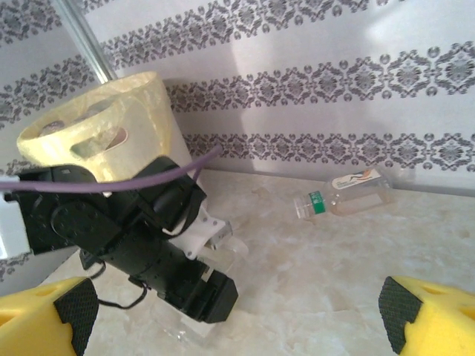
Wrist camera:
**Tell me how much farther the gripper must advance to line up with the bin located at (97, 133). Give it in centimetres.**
About 34.9 centimetres along the axis.

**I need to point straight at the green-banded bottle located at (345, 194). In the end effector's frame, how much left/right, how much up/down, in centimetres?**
The gripper should go 18.2 centimetres right and 16.1 centimetres down.

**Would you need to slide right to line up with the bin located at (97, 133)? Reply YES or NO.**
NO

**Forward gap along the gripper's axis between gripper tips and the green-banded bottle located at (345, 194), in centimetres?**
36.2 centimetres more.

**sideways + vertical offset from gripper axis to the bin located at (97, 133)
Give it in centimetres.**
In the tool frame, pointing the fingers straight at the bin located at (97, 133) calls for a shift of 20.6 centimetres left and 5.1 centimetres down.

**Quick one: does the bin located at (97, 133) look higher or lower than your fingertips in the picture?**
In the picture, the bin located at (97, 133) appears higher than the fingertips.

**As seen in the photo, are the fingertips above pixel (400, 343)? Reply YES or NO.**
YES.

